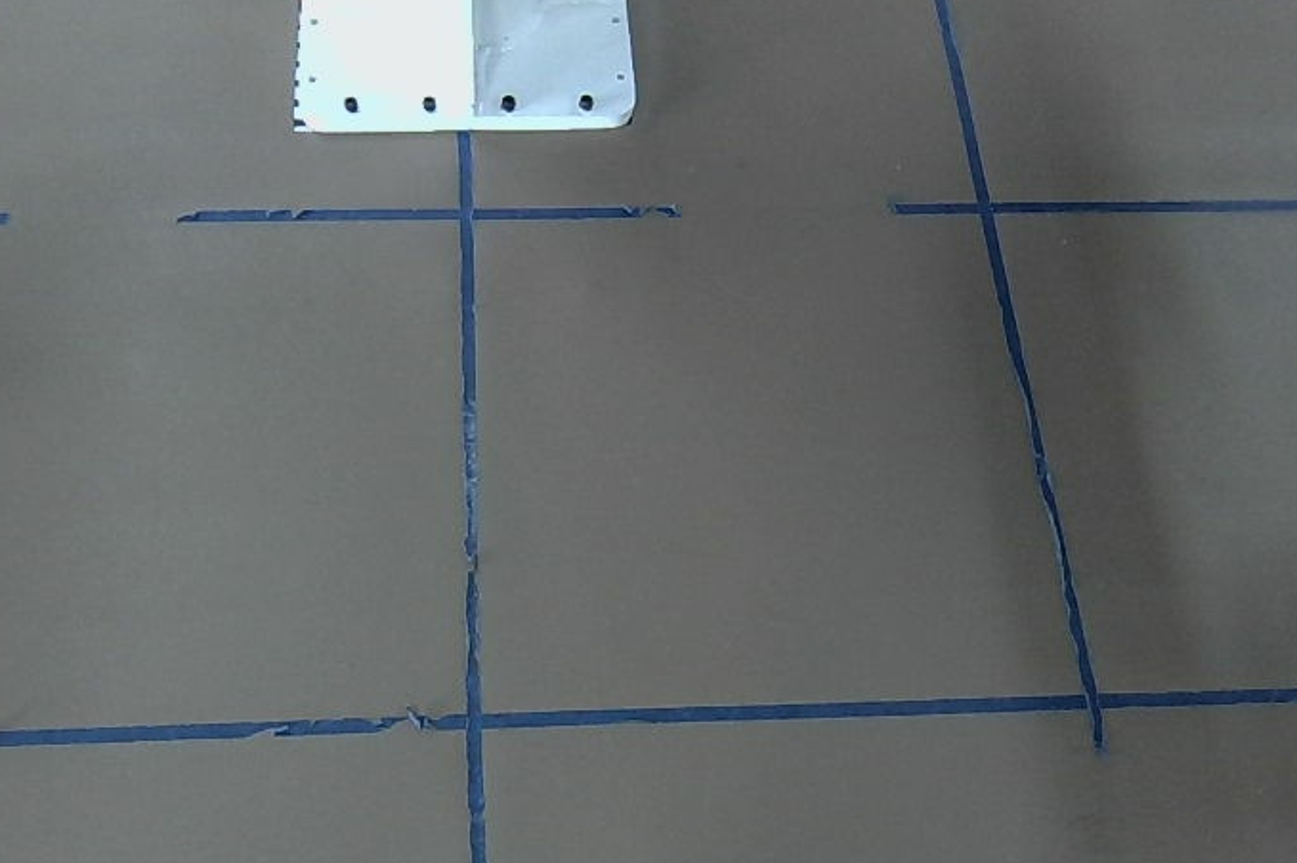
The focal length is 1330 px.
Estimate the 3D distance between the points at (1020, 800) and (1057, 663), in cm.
10.2
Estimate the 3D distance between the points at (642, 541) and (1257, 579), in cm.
41.7
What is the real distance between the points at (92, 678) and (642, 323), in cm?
45.2
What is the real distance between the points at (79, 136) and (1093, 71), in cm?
80.6
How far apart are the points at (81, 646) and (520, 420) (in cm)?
32.6
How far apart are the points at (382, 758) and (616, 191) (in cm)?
47.2
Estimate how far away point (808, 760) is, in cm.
83.4
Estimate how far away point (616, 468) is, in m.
0.911
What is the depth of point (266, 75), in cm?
103.7
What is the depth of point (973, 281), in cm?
99.5
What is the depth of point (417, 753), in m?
0.823
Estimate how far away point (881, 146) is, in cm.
104.4
